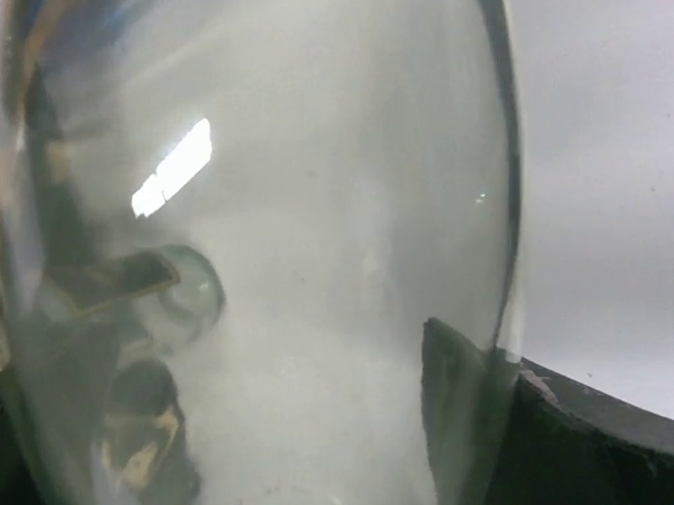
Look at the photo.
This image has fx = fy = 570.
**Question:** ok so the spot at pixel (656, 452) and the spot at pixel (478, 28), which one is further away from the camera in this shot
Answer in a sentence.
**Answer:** It would be the spot at pixel (478, 28).

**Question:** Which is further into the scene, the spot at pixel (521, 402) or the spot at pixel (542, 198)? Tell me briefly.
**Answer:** Looks like the spot at pixel (542, 198).

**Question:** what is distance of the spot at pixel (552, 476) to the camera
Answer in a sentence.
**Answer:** It's 0.090m away.

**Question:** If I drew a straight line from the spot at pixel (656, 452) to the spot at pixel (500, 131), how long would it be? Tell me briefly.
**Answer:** Looks like 0.213m.

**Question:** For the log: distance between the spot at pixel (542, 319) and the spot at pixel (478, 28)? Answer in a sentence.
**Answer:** That's roughly 0.135m.

